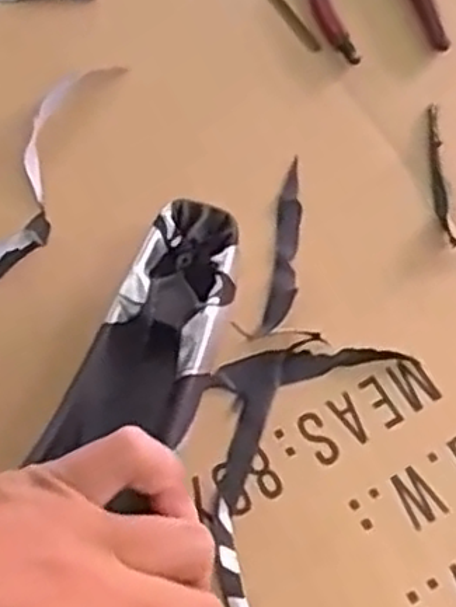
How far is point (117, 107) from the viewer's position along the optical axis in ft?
1.20

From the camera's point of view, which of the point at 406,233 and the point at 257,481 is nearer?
the point at 257,481

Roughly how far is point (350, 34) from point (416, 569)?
0.23 metres

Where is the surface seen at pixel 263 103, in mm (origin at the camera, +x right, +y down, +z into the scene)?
(16, -91, 376)

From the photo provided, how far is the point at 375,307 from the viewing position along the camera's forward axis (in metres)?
0.33

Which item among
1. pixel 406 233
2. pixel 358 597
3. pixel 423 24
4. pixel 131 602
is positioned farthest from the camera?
pixel 423 24

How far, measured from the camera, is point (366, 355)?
1.064 ft

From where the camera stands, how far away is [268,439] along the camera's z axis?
311 mm

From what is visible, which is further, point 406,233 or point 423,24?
point 423,24

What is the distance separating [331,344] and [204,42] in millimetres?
158

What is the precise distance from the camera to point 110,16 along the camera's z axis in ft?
1.26

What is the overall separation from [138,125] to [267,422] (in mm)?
143

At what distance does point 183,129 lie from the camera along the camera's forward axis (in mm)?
367

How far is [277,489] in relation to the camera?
11.99 inches

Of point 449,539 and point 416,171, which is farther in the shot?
point 416,171

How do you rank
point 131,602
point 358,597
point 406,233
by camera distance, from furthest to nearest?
point 406,233
point 358,597
point 131,602

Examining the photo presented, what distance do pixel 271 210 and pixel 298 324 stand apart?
53mm

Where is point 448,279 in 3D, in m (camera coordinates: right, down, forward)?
(0.088, -0.010, 0.341)

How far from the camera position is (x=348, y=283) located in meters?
0.34

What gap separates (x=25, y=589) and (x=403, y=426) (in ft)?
0.51

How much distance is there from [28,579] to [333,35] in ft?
0.90

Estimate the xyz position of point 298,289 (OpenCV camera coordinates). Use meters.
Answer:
(0.028, -0.006, 0.333)

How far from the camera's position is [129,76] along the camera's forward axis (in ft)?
1.23
